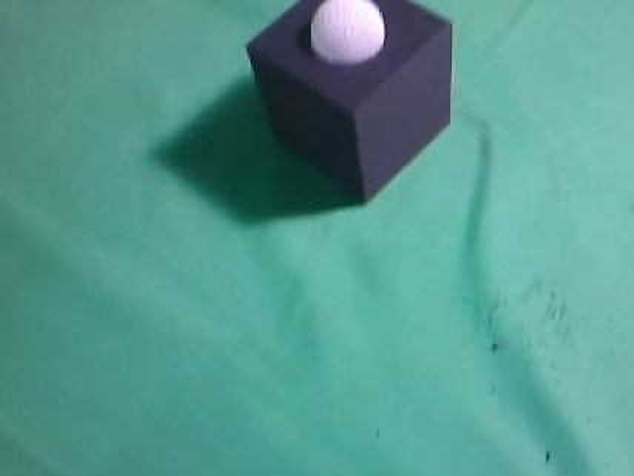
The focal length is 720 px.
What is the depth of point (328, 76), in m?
0.382
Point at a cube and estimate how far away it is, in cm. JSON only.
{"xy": [371, 104], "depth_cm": 38.0}
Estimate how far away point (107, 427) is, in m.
0.394
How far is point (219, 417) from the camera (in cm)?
39.1
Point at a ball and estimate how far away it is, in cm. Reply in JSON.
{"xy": [348, 30], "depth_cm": 38.0}
